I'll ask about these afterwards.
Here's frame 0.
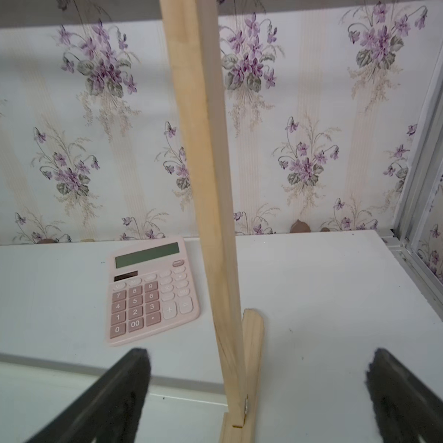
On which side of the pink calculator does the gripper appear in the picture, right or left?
Right.
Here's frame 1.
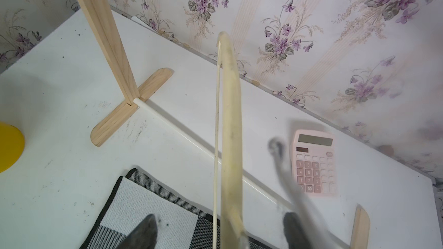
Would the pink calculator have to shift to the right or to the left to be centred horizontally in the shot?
Left.
